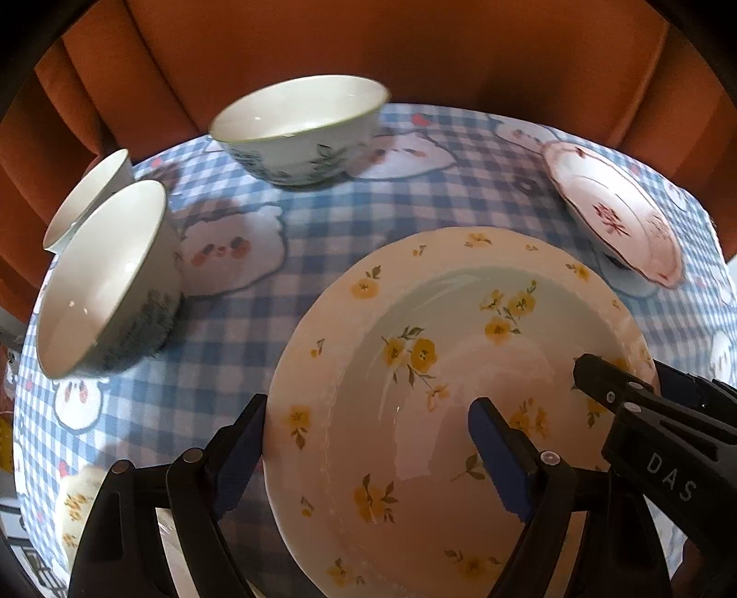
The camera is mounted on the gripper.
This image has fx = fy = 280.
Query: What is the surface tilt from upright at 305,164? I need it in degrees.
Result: 20
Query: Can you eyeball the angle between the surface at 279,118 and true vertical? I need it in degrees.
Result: 30
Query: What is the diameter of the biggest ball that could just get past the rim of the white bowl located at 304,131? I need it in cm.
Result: 11.5
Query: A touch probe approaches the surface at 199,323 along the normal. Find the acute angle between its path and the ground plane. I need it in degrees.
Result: 90
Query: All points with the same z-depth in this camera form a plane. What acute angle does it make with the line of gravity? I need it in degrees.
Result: 62
